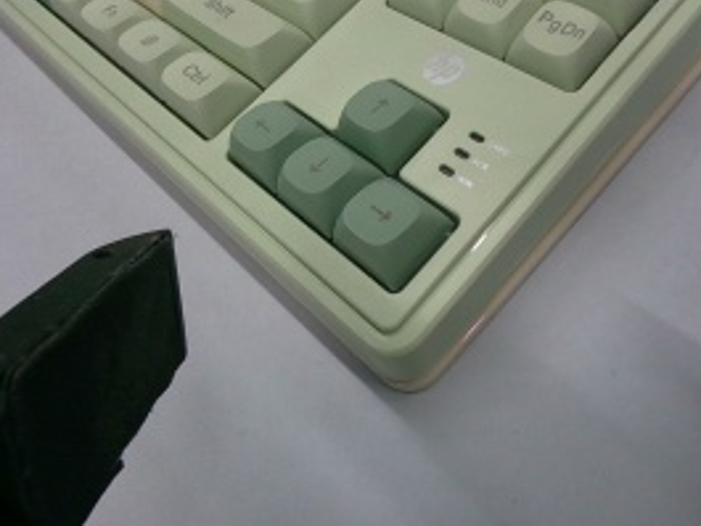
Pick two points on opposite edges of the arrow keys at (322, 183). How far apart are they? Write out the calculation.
Physical size ≈ 1.6 cm
Opposite edges: (299, 211), (348, 152)
Size in the image = √((348 − 299)² + (211 − 152)²) = 77 px
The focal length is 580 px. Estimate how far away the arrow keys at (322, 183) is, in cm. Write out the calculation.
Depth = focal length × physical size ÷ size in the image = 580 × 1.6 ÷ 77 = 12.1 cm
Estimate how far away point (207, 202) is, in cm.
13.3
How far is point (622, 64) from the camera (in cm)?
12.1
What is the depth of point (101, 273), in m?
0.075
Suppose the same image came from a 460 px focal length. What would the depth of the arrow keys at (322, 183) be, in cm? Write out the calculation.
Depth = focal length × physical size ÷ size in the image = 460 × 1.6 ÷ 77 = 9.6 cm
